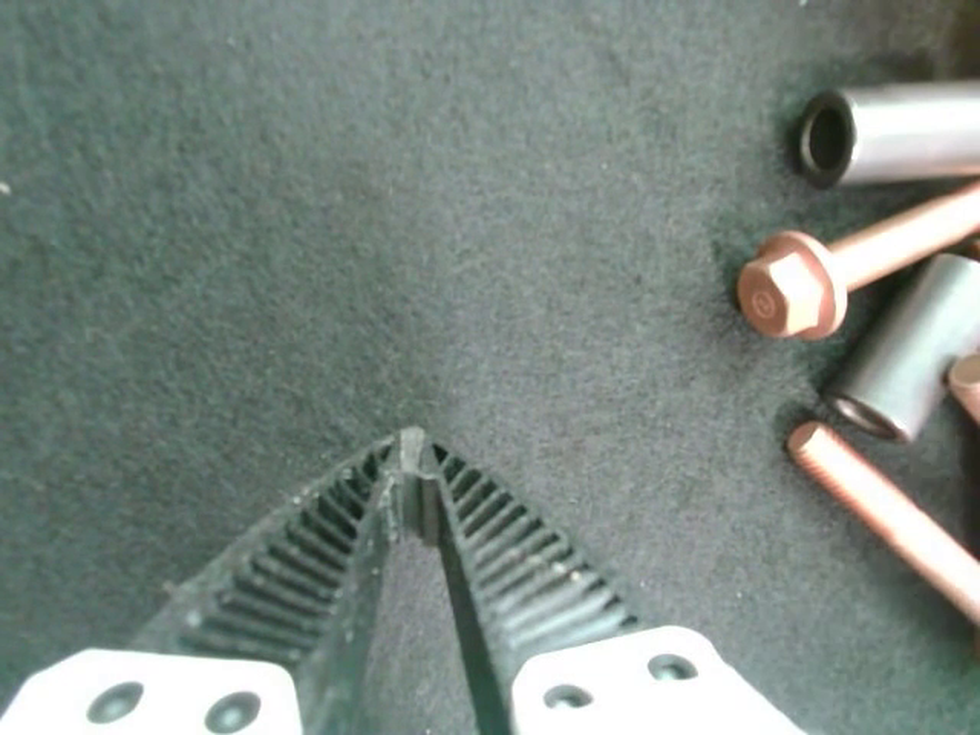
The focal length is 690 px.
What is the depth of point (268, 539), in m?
0.096
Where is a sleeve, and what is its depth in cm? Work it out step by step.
Position in the image: (888, 137)
Opposite edges: (886, 86), (892, 181)
Span in the image = √((892 - 886)² + (181 - 86)²) = 95 px
Physical span ≈ 1.7 cm
Distance = focal length · physical span / span in the image = 690 · 1.7 / 95 = 12.3 cm
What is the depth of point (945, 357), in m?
0.126
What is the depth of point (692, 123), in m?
0.130
